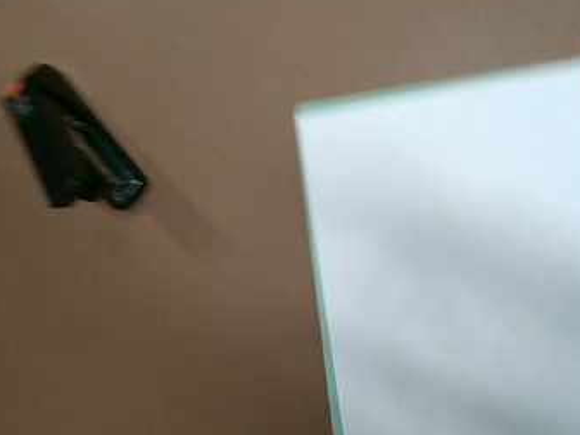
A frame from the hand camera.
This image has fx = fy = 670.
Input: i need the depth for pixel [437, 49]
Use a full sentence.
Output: Relative to the camera, pixel [437, 49] sits at a depth of 19.1 inches.
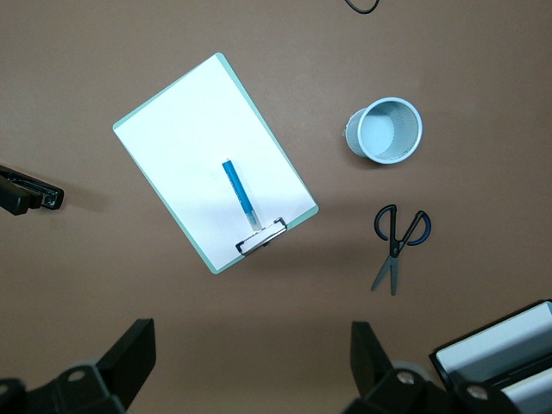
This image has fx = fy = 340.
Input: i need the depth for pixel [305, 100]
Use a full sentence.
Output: Relative to the camera, pixel [305, 100] sits at a depth of 21.6 inches.
